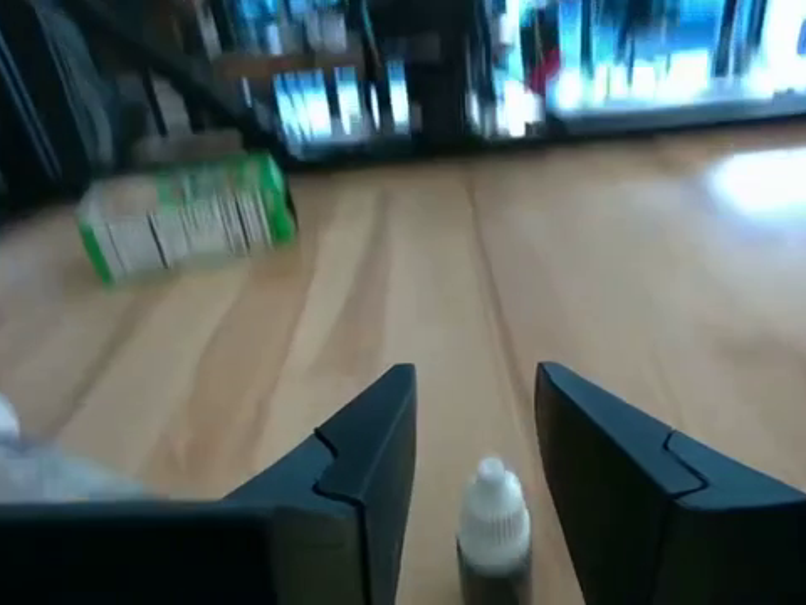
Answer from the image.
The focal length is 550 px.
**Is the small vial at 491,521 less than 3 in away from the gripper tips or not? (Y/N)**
Y

